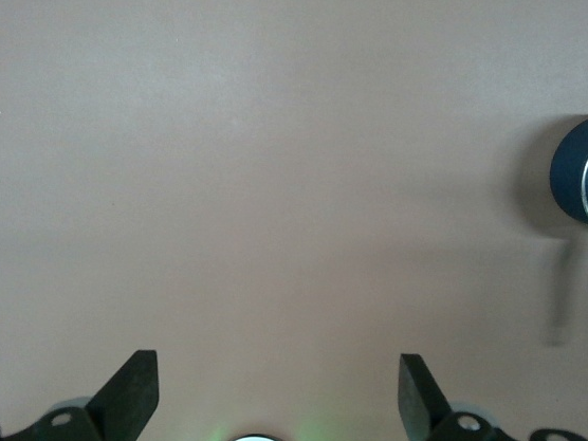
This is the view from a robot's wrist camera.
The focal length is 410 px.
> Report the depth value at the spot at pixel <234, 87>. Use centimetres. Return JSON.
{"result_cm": 57.6}
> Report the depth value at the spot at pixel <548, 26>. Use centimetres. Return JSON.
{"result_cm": 53.5}
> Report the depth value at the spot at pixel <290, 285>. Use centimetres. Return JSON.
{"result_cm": 63.4}
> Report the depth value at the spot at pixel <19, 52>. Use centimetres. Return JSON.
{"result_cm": 58.3}
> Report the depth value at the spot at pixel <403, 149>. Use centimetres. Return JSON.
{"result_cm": 58.1}
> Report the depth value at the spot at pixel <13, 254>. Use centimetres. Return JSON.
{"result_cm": 65.1}
